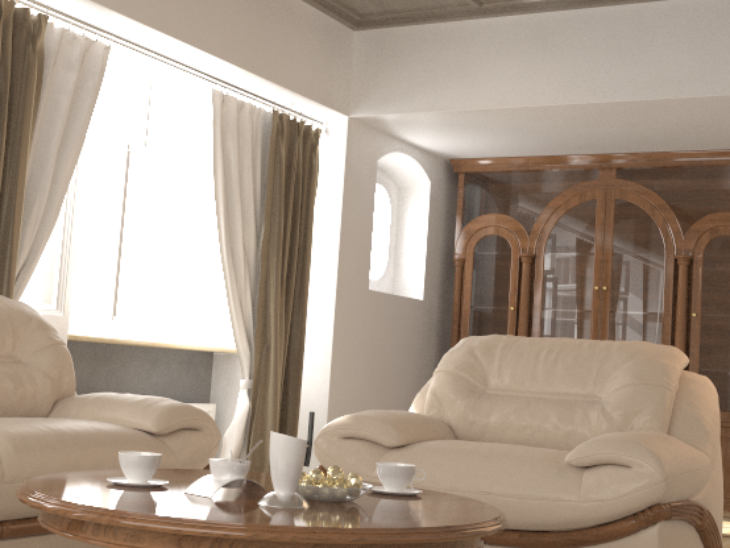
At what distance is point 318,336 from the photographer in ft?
23.9

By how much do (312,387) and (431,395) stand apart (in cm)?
266

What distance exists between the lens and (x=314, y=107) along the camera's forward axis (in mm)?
7151

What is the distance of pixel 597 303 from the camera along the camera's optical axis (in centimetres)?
792

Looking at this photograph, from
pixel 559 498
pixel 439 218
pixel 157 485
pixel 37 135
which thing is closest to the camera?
pixel 157 485

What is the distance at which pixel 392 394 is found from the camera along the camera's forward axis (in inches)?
312

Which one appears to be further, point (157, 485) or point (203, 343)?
point (203, 343)

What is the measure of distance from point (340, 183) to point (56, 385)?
3.41 m

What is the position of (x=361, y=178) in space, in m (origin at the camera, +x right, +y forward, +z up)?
(-0.02, 7.51, 0.61)

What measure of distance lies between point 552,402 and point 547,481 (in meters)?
0.65

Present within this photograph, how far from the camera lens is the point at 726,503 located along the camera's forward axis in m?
7.31

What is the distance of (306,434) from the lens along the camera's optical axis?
7.25 metres

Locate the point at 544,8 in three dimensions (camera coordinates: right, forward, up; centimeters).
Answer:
(104, 672, 153)

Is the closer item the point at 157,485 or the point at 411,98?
the point at 157,485

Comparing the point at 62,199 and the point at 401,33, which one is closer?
the point at 62,199

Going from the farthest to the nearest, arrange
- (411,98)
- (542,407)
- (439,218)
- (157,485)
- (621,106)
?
(439,218)
(411,98)
(621,106)
(542,407)
(157,485)

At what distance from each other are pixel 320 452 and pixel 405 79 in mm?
3491

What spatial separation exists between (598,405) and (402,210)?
168 inches

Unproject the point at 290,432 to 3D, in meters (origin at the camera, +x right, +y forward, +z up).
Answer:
(-0.44, 6.95, -0.94)

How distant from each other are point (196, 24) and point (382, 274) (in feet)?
9.14

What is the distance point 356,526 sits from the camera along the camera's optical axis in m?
2.35

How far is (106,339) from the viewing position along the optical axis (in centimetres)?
639

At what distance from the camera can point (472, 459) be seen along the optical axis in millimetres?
3989
